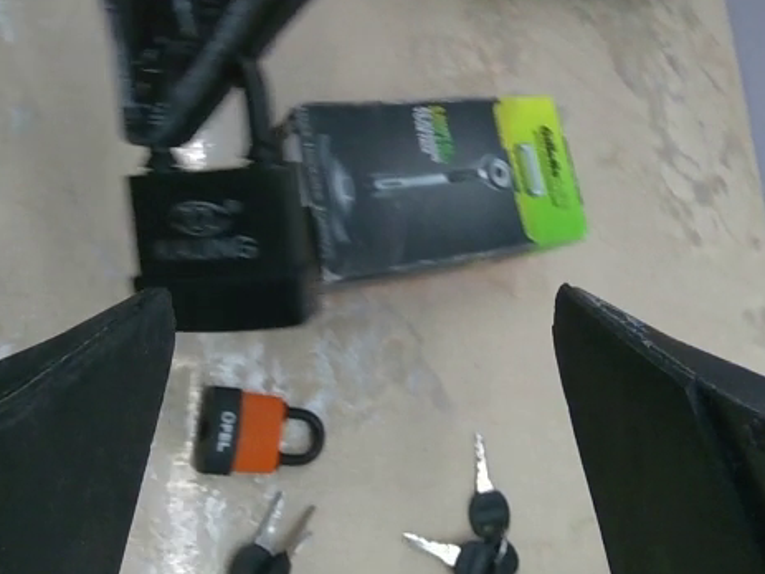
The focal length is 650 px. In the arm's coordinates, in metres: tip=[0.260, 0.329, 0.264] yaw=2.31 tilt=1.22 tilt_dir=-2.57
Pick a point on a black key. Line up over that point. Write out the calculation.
Black key: at (484, 564)
Where the gripper would land: (302, 325)
Gap right in the image ≈ 0.191 m
Gap up in the image ≈ -0.109 m
Image right, in the arm's axes = (cos(yaw), sin(yaw)) = (cos(2.31), sin(2.31)) = (-0.674, 0.739)
Image up, in the arm's axes = (-sin(yaw), cos(yaw)) = (-0.739, -0.674)
Move = gap right × image right + gap up × image up = 0.191 × (-0.674, 0.739) + (-0.109) × (-0.739, -0.674) = (-0.048, 0.215) m
Target = tip + move = (0.260, 0.329) + (-0.048, 0.215) = (0.212, 0.544) m
Distance to move = √((-0.048)² + 0.215²) = 0.220 m
Lined up before moving (within 0.02 m)? 0.220 ≥ 0.02, so no
